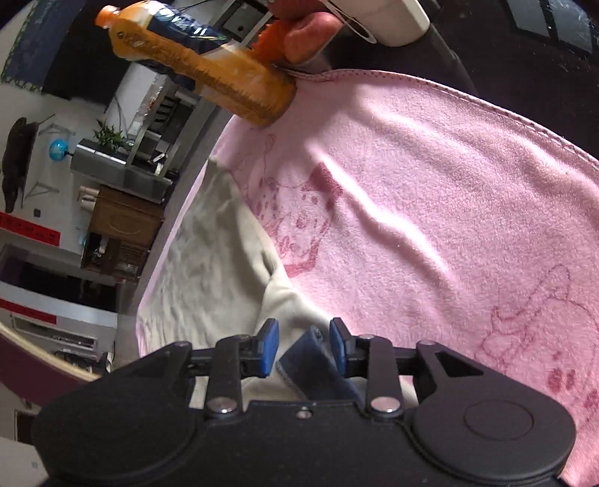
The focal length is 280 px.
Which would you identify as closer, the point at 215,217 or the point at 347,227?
the point at 347,227

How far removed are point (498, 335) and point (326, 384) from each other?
0.11 metres

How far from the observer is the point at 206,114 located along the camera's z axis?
2.02m

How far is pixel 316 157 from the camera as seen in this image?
259 mm

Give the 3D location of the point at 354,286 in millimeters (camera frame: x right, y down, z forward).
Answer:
(35, 19, 198)

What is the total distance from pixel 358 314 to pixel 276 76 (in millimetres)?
314

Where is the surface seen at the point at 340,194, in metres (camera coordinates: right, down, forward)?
(0.029, -0.053, 0.224)

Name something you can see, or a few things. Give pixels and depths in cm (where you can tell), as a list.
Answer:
- orange bottle (210, 71): 26.6 cm
- pink towel (430, 206): 16.9 cm
- garment (210, 270): 35.7 cm
- dark tabletop (524, 75)

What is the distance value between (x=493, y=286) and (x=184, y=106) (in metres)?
2.34

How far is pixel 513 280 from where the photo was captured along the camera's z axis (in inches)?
4.73

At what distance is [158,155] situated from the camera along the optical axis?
2006 mm

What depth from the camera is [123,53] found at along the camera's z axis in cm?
21.4

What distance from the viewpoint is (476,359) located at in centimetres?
12.5

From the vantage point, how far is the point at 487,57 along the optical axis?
0.15 meters

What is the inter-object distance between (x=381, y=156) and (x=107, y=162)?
2371mm

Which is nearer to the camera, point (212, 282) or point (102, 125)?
point (212, 282)

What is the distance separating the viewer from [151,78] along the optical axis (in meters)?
1.62
